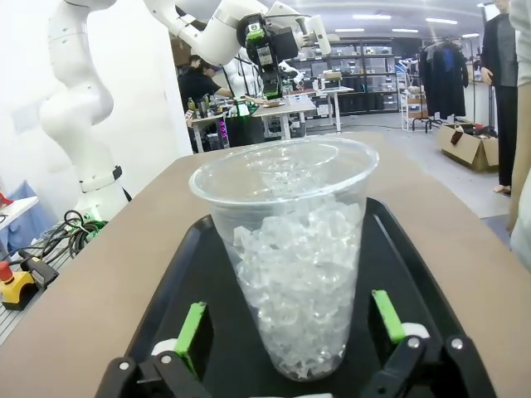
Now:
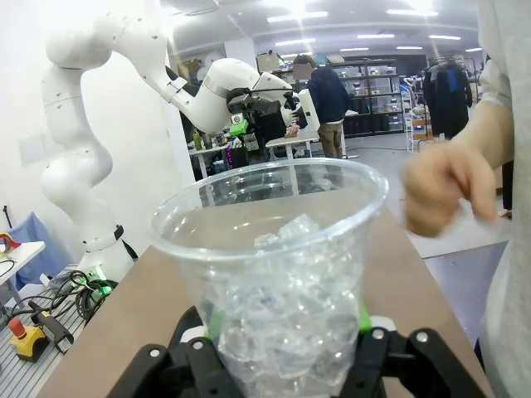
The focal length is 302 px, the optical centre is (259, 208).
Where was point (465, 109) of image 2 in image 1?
[461, 89]
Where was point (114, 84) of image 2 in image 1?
[112, 47]
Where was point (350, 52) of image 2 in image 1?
[345, 33]
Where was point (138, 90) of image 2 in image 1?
[136, 53]
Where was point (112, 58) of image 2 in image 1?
[111, 22]
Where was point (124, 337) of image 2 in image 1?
[124, 254]
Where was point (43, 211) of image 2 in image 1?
[35, 179]
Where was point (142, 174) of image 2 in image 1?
[137, 138]
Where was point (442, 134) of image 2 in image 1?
[438, 113]
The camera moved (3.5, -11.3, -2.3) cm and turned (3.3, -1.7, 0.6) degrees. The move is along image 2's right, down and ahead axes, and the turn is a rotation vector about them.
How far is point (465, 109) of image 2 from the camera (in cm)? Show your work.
Match in image 1: (461, 89)
Lens distortion: too large to triangulate
Estimated depth ≈ 310.8 cm
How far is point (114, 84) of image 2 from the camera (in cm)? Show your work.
Match in image 1: (112, 47)
Lens distortion: too large to triangulate
Estimated depth ≈ 162.0 cm
